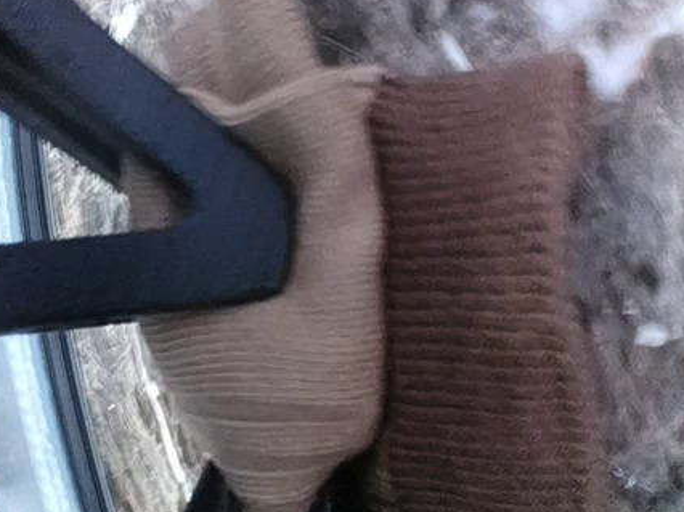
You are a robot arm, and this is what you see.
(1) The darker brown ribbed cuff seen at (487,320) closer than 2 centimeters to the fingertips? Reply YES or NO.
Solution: NO
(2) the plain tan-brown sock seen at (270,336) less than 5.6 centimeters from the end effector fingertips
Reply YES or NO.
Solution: YES
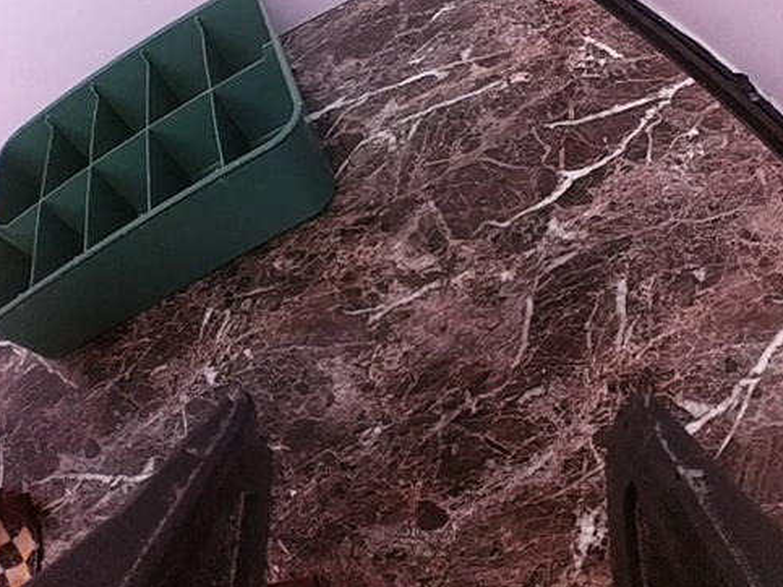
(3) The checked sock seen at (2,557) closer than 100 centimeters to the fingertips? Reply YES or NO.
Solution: YES
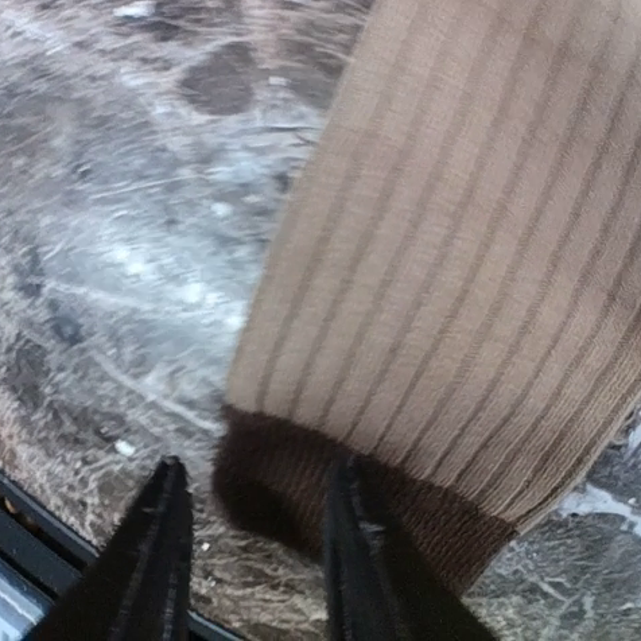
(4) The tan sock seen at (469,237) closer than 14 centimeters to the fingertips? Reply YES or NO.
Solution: YES
